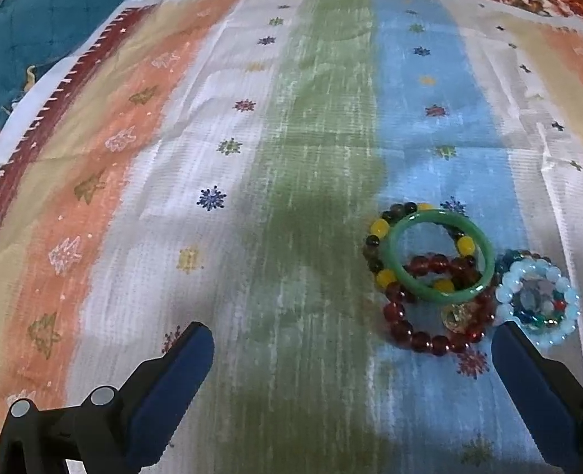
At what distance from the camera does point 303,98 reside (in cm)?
31.9

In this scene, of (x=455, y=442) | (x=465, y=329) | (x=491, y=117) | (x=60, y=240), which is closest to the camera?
(x=455, y=442)

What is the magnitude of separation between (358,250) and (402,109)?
0.158 m

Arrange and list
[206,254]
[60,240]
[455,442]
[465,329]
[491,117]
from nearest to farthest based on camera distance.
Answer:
[455,442]
[465,329]
[206,254]
[60,240]
[491,117]

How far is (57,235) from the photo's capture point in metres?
0.261

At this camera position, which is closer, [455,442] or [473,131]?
[455,442]

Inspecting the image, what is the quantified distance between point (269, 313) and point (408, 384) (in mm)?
95

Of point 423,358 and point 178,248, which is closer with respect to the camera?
point 423,358

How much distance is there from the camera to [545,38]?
37.8 centimetres

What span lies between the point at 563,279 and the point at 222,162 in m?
0.282

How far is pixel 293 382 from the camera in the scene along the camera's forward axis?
7.36 inches

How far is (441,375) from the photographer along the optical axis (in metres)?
0.181

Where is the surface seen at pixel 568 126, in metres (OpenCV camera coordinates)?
(0.295, -0.123, 0.270)

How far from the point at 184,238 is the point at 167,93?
0.198 meters

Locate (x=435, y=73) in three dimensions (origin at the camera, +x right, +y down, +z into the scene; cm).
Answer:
(15.3, -18.3, 32.6)

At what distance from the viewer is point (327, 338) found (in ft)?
0.659

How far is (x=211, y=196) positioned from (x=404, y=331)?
17.3 centimetres

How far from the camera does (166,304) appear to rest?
21.9 cm

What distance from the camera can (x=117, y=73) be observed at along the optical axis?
392mm

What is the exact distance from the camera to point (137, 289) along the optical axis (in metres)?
0.226

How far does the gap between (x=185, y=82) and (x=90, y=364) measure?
300 millimetres

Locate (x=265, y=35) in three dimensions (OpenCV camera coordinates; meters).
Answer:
(-0.043, -0.255, 0.386)

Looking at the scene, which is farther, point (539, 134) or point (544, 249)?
point (539, 134)
